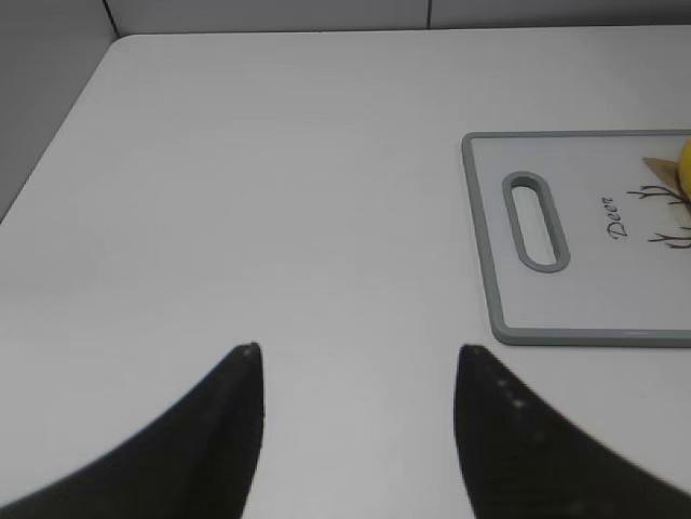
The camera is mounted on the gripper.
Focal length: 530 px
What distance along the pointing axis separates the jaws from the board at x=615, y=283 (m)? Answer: 0.268
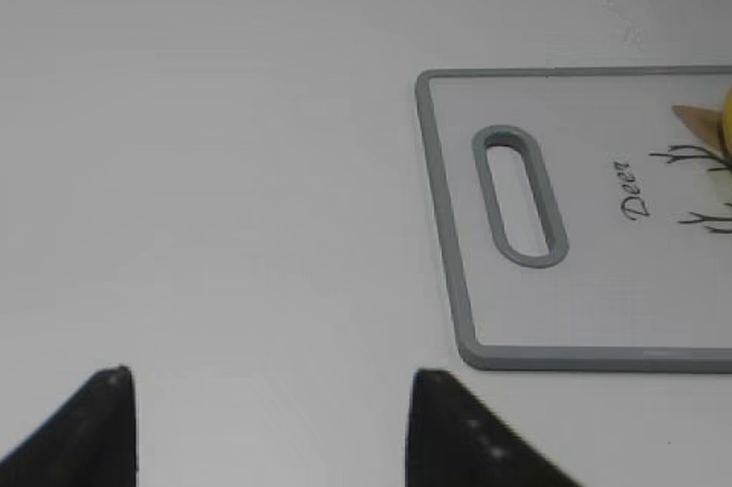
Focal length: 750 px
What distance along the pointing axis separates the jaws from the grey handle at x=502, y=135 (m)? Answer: 0.372
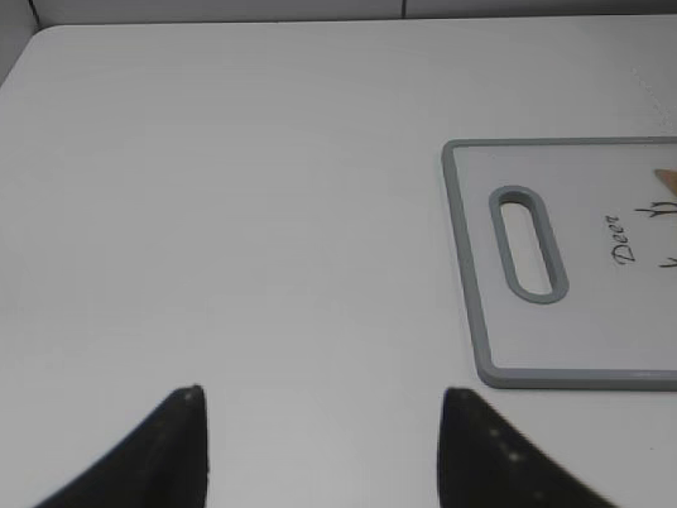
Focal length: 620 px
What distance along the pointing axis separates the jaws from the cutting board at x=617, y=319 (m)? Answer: 0.267
